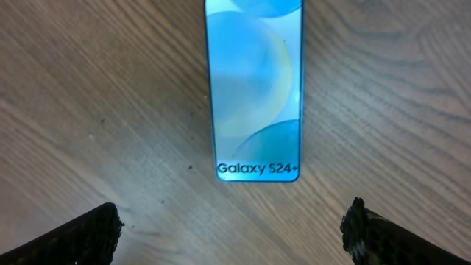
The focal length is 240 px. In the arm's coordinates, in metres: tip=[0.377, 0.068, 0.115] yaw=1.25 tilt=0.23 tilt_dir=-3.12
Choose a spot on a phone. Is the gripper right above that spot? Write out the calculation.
Phone: at (254, 28)
Where the gripper would land: (246, 141)
Error right in the image ≈ 0.005 m
Error up in the image ≈ 0.090 m
Image right, in the arm's axes = (cos(yaw), sin(yaw)) = (cos(1.25), sin(1.25)) = (0.315, 0.949)
Image up, in the arm's axes = (-sin(yaw), cos(yaw)) = (-0.949, 0.315)
Move = error right · image right + error up · image up = 0.005 · (0.315, 0.949) + 0.090 · (-0.949, 0.315) = (-0.084, 0.033) m
Goal = tip + move = (0.377, 0.068) + (-0.084, 0.033) = (0.293, 0.101) m
Length of the move = √((-0.084)² + 0.033²) = 0.090 m
Lined up (within 0.02 m)? 0.090 ≥ 0.02, so no
